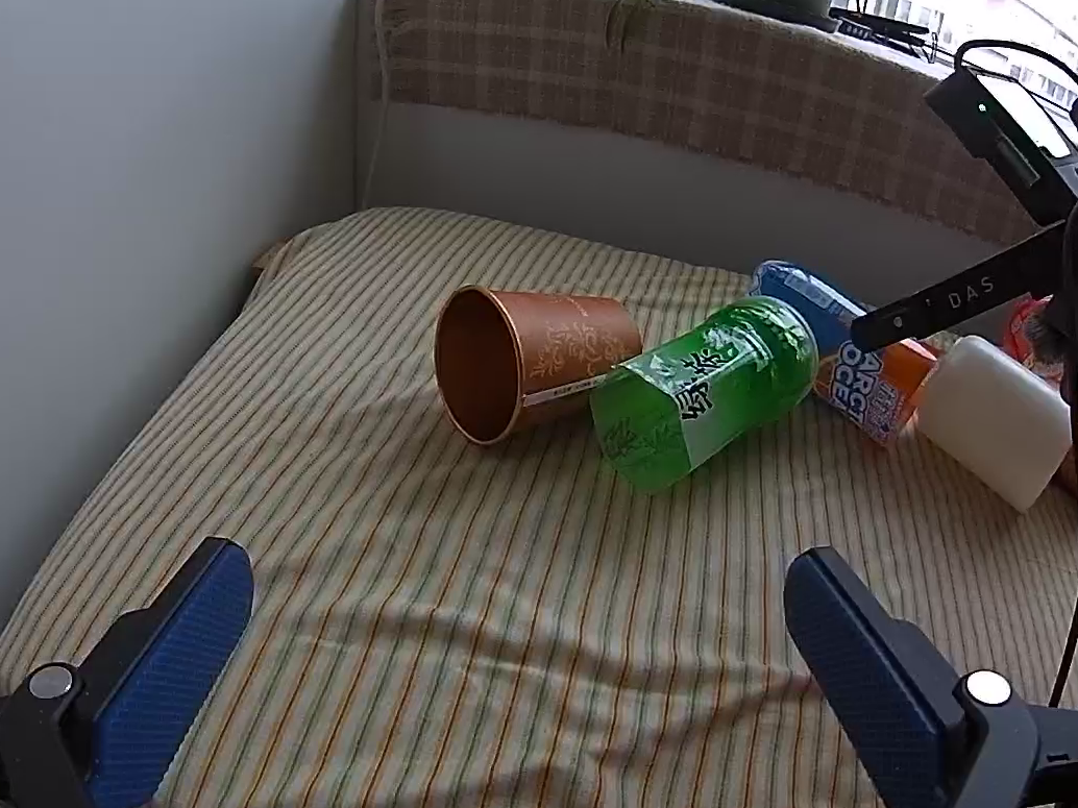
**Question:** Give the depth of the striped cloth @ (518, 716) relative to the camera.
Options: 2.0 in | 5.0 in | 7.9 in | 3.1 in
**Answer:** 7.9 in

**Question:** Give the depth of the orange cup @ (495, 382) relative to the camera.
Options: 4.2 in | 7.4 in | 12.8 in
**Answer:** 12.8 in

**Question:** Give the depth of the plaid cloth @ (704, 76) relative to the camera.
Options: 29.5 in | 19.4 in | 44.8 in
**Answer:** 19.4 in

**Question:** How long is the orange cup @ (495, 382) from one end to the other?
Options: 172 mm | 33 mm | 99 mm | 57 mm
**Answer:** 99 mm

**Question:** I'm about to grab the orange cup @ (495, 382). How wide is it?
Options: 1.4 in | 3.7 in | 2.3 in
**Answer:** 2.3 in

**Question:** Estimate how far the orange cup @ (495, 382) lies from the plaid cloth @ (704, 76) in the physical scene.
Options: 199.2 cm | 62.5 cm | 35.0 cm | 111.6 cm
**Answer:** 35.0 cm

